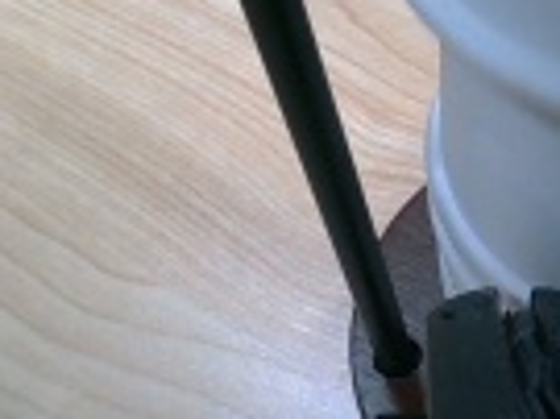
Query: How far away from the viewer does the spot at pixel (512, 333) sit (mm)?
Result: The distance between the lens and the spot at pixel (512, 333) is 90 mm.
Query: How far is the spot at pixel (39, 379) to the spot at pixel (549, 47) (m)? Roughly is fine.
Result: Taking depth into account, the spot at pixel (39, 379) and the spot at pixel (549, 47) are 0.14 m apart.
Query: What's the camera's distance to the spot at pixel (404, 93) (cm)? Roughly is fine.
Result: The camera is separated from the spot at pixel (404, 93) by 22 cm.
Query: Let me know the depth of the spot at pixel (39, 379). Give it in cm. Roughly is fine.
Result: From where the picture was taken, the spot at pixel (39, 379) is about 18 cm away.
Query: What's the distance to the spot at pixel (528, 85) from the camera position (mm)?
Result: The spot at pixel (528, 85) appears at a camera distance of 72 mm.
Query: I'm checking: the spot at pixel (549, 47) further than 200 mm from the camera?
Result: No.
